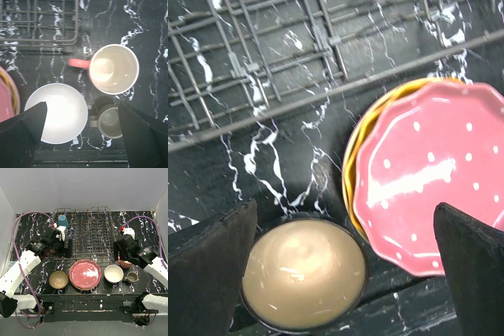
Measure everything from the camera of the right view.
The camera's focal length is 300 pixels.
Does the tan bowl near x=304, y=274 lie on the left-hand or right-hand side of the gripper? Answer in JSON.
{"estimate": "left"}

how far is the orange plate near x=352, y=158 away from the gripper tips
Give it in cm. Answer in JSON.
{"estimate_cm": 13.6}

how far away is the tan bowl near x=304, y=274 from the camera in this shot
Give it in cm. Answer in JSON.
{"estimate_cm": 34.0}

